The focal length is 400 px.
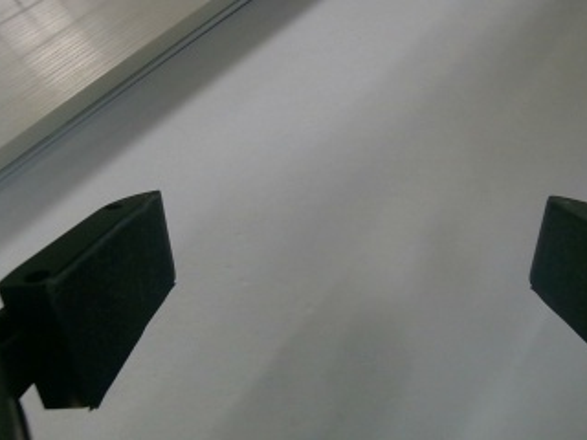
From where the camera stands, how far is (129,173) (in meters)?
0.201

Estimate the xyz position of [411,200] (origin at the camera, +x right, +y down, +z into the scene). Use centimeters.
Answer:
(4.9, -0.8, 16.2)

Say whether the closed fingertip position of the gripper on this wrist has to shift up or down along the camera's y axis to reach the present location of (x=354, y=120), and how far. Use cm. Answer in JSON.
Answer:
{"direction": "up", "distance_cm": 5.1}

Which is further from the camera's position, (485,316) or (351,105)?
(351,105)

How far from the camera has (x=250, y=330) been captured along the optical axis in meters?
0.147

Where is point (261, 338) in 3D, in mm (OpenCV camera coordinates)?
(-11, 43, 144)

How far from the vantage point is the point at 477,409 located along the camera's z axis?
0.388 ft

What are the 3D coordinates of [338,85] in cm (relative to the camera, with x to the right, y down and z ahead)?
(2.4, -7.0, 20.7)

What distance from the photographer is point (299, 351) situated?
0.139 meters

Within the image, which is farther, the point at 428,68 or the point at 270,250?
the point at 428,68

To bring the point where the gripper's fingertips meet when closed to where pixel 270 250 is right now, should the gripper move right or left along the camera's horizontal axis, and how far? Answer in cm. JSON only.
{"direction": "left", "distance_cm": 2.8}

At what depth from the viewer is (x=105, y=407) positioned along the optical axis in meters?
0.143

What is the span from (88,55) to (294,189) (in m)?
0.155

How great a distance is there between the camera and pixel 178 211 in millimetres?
183

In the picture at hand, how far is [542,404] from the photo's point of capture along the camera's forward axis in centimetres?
11.5

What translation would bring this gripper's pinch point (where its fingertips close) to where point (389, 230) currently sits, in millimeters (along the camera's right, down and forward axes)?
(20, 2, 47)

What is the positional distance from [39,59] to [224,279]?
19.1cm

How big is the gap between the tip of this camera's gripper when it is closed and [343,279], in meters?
0.044

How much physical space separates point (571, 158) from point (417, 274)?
85 millimetres

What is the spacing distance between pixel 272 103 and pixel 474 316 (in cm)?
14.1

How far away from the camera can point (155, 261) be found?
0.095 meters

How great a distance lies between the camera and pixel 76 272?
0.072 metres

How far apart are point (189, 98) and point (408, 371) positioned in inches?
6.99

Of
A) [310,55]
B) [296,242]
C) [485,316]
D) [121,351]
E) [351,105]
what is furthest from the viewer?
[310,55]

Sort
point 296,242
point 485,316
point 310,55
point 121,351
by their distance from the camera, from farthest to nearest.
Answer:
point 310,55 > point 296,242 > point 485,316 > point 121,351
